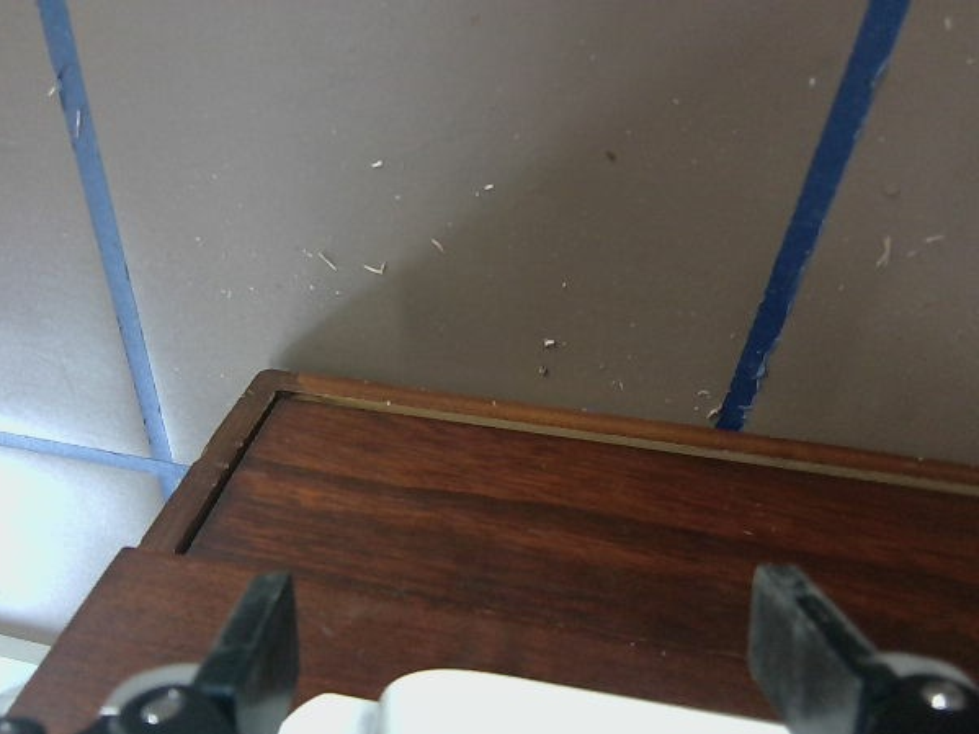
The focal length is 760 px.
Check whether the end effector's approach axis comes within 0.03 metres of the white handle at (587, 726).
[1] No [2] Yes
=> [1]
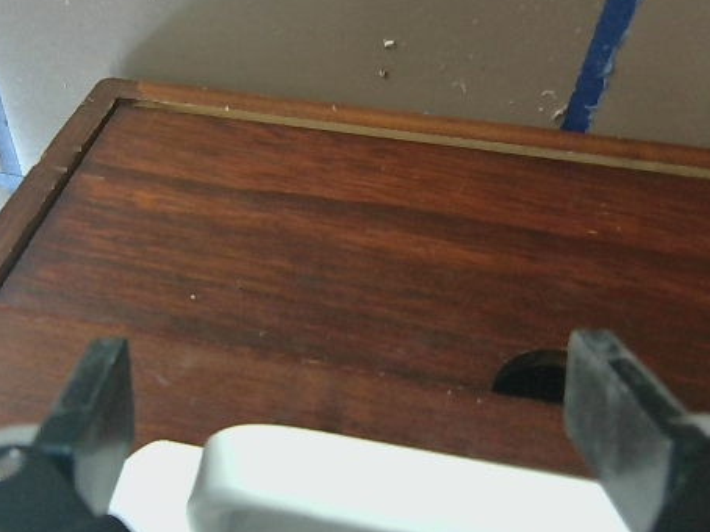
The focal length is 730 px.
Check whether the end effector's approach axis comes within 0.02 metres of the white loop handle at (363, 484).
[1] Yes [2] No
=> [2]
